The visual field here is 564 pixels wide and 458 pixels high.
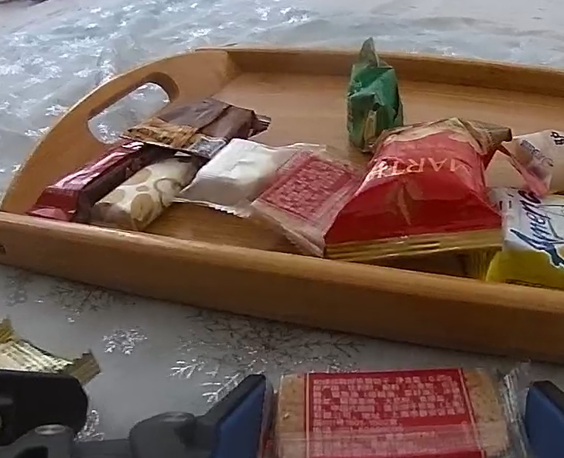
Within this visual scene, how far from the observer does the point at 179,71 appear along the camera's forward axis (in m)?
0.372

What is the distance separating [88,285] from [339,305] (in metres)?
0.107

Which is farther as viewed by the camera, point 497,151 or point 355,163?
point 355,163

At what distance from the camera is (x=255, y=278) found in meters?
0.187

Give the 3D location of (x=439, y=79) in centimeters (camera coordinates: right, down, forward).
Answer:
(10.2, -10.1, 36.8)

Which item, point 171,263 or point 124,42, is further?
point 124,42

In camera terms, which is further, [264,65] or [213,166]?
[264,65]

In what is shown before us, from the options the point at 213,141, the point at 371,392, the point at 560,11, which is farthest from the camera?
the point at 560,11

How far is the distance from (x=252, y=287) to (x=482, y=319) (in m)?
0.074

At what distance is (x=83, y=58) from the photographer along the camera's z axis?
1.753 feet

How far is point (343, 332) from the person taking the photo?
0.610ft

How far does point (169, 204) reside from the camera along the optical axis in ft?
0.813

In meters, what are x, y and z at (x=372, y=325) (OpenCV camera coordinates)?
(0.028, 0.030, 0.179)

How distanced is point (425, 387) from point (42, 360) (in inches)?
4.57

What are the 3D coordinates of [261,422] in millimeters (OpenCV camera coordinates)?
(-6, 45, 129)

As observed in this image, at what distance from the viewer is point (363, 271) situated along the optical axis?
6.85 inches

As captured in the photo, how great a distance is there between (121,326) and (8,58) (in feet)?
1.785

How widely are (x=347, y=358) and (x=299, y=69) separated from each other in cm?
27.3

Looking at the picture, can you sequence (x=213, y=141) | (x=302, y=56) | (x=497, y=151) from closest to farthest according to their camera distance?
(x=497, y=151) → (x=213, y=141) → (x=302, y=56)

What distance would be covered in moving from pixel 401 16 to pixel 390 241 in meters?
0.461

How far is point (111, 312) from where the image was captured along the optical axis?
0.686 ft

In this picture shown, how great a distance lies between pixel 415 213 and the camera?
0.629 ft

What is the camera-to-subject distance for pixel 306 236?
0.684ft
